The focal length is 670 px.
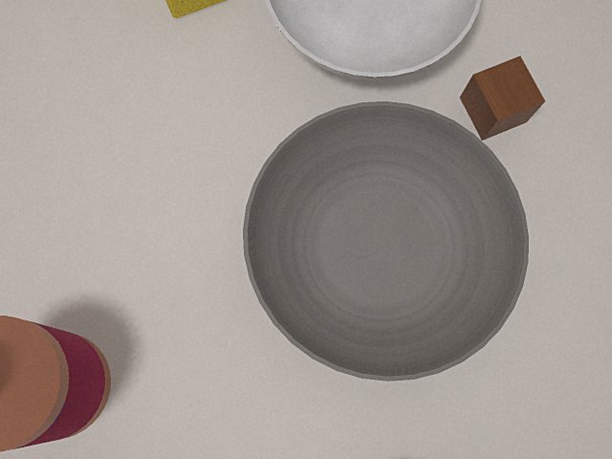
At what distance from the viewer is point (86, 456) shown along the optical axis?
0.433m

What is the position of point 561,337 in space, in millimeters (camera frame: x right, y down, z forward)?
(177, 74, 461)

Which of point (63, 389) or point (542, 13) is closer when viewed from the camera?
point (63, 389)

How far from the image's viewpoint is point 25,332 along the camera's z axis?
0.344m

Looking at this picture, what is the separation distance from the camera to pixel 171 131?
19.21 inches

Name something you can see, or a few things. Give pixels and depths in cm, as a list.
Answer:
- bowl (385, 241): 46.9 cm
- block (501, 98): 46.1 cm

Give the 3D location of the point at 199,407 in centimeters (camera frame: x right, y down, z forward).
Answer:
(-7.1, 11.8, 44.2)

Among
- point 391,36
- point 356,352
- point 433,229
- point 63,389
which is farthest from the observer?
point 391,36

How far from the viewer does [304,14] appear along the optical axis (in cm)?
50.4

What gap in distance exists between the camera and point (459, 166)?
46.5 cm

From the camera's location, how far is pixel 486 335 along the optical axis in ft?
1.379

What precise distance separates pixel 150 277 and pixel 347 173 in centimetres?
15.7

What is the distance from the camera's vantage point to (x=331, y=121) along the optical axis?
0.456m

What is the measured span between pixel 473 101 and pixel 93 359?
0.314 meters

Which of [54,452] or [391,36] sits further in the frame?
[391,36]

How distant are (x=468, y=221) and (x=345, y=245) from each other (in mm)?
87

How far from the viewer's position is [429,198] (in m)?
0.477

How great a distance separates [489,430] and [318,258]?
0.531 ft
